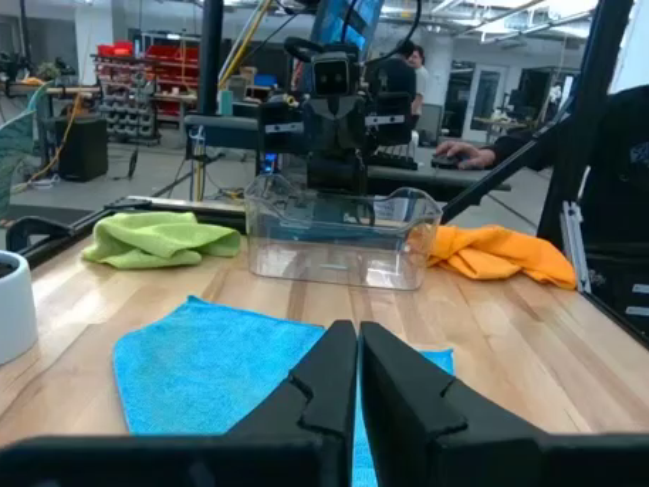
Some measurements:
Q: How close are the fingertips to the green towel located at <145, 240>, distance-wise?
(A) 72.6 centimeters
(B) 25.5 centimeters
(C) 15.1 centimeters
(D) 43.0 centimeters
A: D
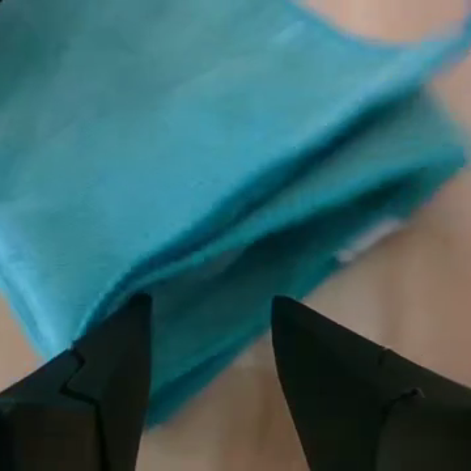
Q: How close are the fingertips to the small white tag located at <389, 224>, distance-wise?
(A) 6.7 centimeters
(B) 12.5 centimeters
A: A
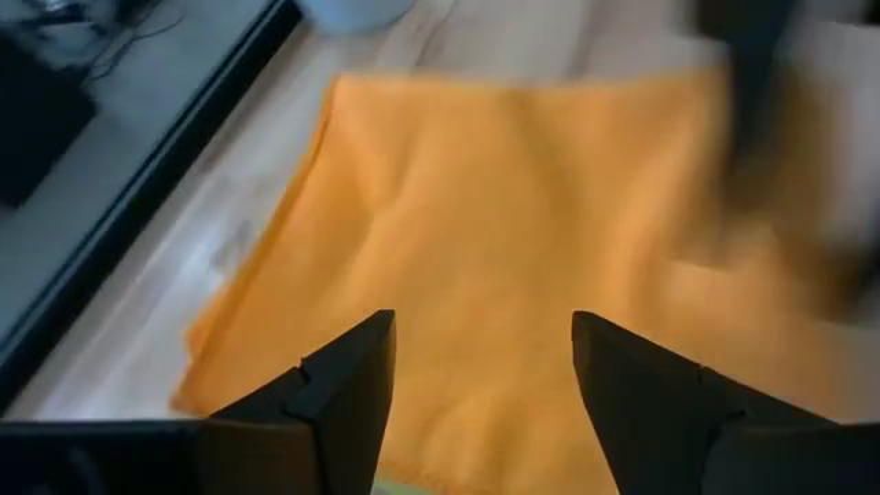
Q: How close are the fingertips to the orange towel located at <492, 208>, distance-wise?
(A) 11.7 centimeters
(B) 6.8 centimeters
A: A
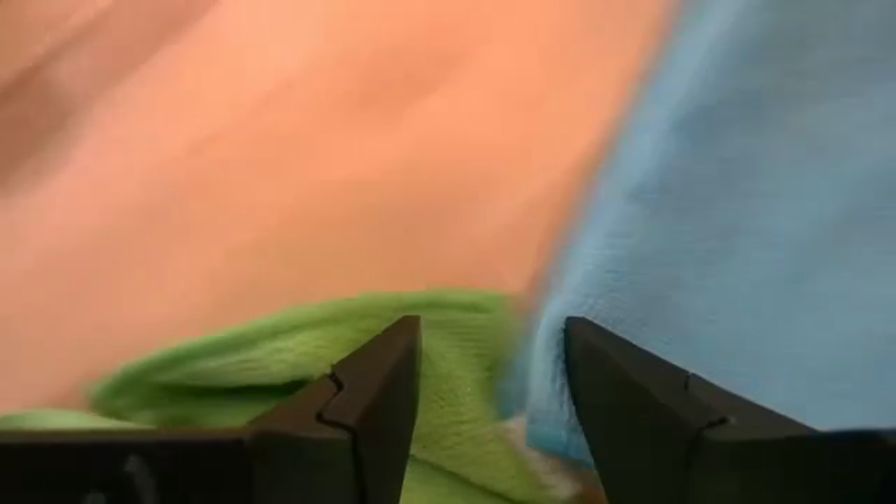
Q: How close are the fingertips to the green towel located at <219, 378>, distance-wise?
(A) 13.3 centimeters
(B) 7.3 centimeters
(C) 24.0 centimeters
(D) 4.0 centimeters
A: B
